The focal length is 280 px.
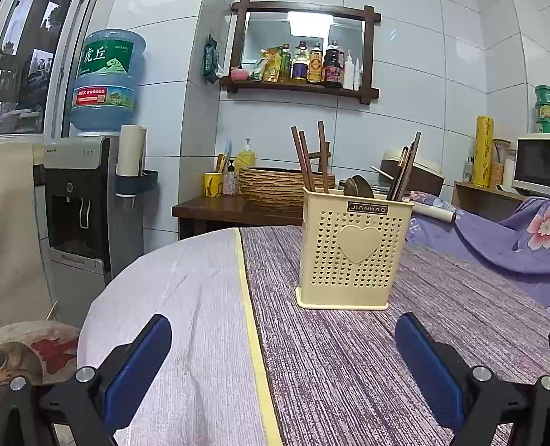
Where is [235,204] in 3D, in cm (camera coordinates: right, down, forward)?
(-15.5, -7.3, 108.2)

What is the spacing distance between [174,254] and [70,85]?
947 mm

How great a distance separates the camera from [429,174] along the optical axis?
3.465 ft

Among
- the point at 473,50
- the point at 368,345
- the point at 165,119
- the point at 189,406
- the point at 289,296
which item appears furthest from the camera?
the point at 473,50

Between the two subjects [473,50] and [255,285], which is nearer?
[255,285]

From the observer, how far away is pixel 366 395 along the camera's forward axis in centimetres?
20.5

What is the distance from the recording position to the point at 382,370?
0.775 feet

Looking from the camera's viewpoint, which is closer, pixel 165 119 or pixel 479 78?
pixel 165 119

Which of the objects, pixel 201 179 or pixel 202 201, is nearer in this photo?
pixel 202 201

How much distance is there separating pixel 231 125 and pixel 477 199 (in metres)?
1.365

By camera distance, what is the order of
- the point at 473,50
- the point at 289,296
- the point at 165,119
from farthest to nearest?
the point at 473,50 → the point at 165,119 → the point at 289,296

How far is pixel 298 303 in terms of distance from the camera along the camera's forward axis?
36.6 centimetres

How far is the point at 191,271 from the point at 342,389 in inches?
12.14

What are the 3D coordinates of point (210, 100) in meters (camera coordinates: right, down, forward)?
(-0.302, -0.573, 1.196)

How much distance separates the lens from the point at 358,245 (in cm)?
33.6

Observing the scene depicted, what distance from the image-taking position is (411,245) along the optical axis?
2.277 feet

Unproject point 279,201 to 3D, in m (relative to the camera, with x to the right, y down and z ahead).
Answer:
(0.016, -0.076, 0.974)

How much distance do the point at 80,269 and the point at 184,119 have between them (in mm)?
675

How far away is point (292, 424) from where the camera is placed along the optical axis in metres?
0.173

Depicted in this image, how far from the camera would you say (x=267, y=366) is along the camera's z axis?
0.797ft

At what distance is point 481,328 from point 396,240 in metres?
0.190

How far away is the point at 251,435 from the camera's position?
16.0 cm

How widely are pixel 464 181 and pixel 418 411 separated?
1434 millimetres
